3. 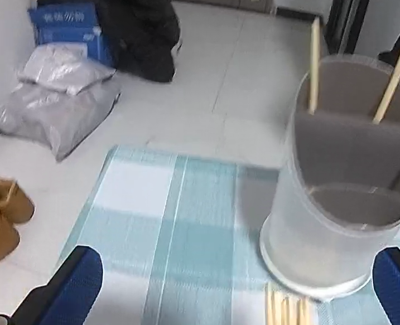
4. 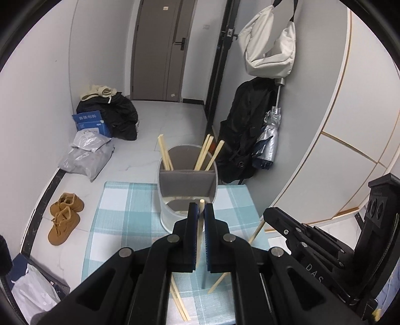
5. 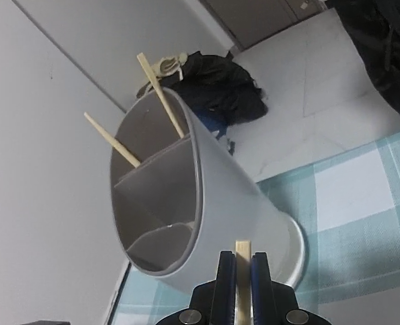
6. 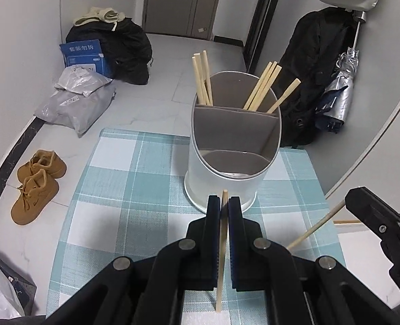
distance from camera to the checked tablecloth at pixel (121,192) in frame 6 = 31.3 centimeters
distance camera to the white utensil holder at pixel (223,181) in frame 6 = 24.0 centimeters
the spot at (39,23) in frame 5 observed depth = 115.7 centimeters
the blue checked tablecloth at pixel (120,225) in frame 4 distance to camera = 32.0 centimeters
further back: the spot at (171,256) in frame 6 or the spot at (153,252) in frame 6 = The spot at (153,252) in frame 6
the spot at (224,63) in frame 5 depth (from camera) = 129.5 centimeters
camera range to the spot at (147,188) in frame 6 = 32.6 centimeters
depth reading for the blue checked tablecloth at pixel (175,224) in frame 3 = 33.4 centimeters
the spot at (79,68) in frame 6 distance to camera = 99.5 centimeters
